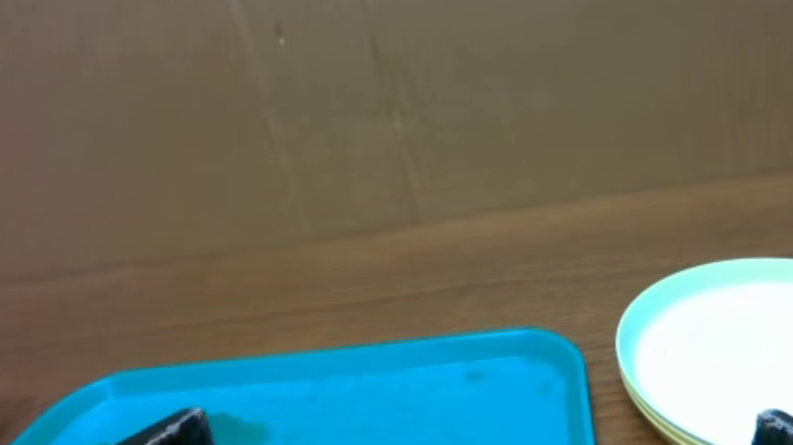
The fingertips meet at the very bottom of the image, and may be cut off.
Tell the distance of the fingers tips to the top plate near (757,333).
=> ~324mm
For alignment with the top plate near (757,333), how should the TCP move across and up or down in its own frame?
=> right 179mm, then down 138mm
